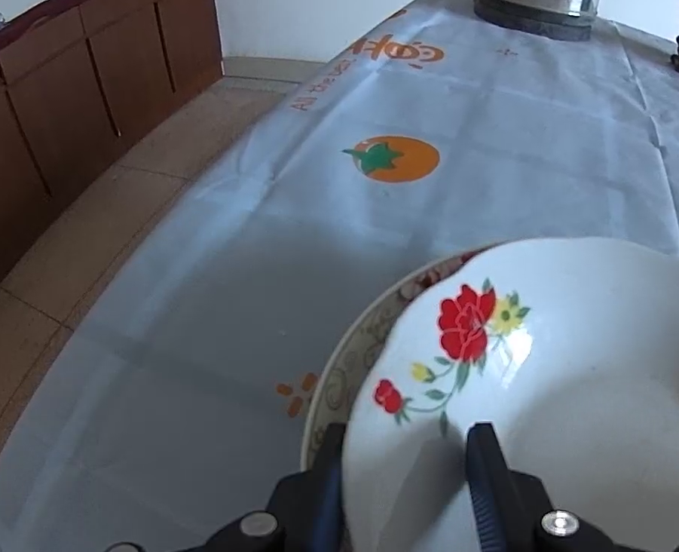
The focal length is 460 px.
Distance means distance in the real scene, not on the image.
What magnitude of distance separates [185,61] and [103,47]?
0.543m

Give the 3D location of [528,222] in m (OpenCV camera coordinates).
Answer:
(0.101, -0.030, 0.234)

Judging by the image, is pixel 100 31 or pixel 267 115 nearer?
pixel 267 115

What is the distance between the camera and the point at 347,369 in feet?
0.447

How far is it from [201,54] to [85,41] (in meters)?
0.760

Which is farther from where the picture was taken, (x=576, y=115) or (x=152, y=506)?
(x=576, y=115)

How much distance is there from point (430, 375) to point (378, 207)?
0.141m

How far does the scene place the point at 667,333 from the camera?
5.33 inches

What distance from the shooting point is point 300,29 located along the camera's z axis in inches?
79.48

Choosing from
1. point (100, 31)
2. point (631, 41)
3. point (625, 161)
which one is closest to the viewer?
point (625, 161)

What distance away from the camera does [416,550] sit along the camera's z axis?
0.096m

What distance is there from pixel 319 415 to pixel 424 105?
26.8cm

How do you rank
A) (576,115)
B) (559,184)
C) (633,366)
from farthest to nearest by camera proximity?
(576,115)
(559,184)
(633,366)

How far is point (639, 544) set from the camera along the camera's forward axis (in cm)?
10.8

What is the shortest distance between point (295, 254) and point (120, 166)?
6.346ft

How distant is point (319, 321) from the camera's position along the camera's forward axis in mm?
196

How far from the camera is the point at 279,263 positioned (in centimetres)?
22.1

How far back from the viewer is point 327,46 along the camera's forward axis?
6.666 ft

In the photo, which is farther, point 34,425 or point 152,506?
point 34,425

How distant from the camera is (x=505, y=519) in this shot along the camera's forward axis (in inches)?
2.82

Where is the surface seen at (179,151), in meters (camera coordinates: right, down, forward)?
(-0.696, -0.537, 1.860)

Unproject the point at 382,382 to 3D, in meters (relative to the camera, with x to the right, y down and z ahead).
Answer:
(0.010, 0.026, 0.112)

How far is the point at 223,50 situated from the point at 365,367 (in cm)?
254.6
